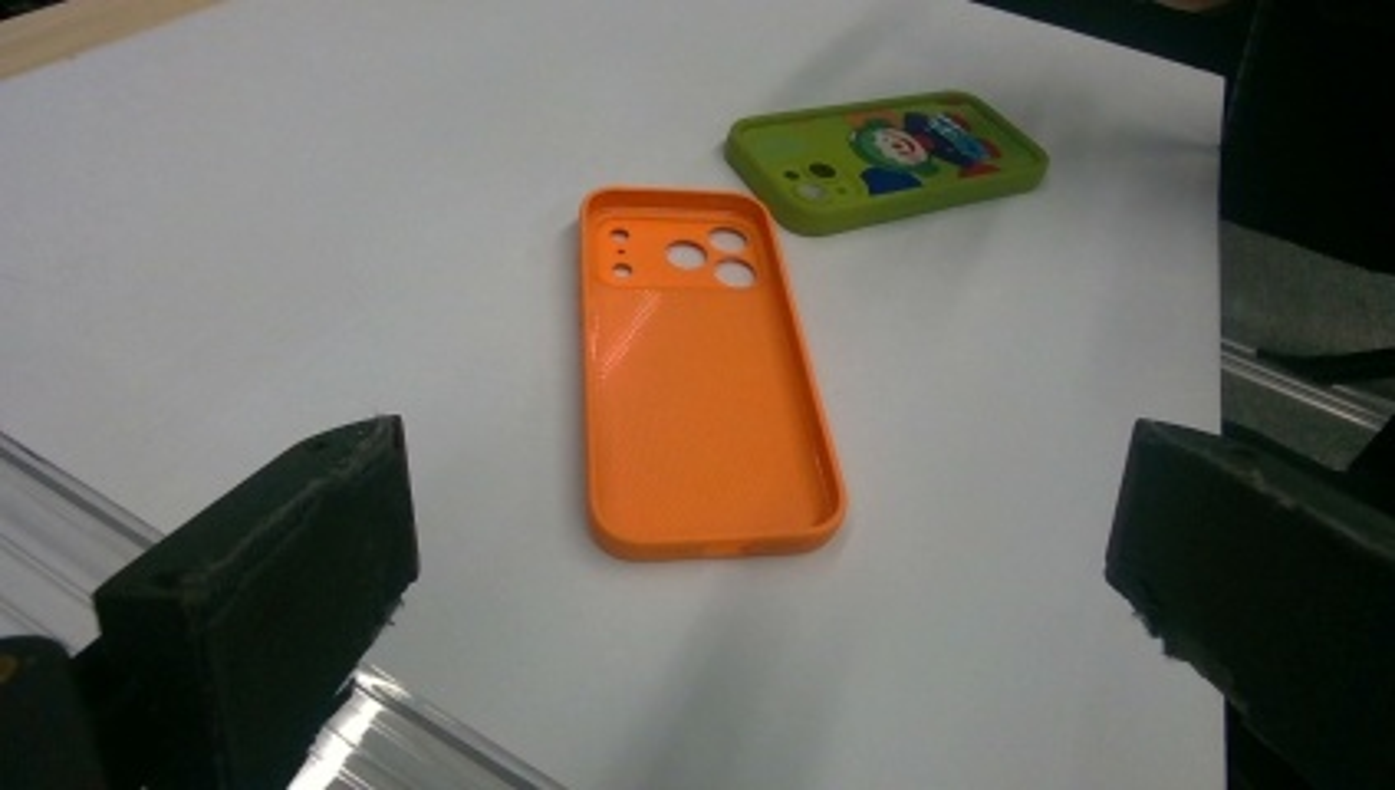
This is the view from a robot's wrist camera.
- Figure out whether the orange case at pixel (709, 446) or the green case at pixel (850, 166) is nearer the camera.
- The orange case.
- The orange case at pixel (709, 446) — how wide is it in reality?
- About 7.6 cm.
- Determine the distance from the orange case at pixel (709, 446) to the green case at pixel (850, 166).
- About 16.8 cm.
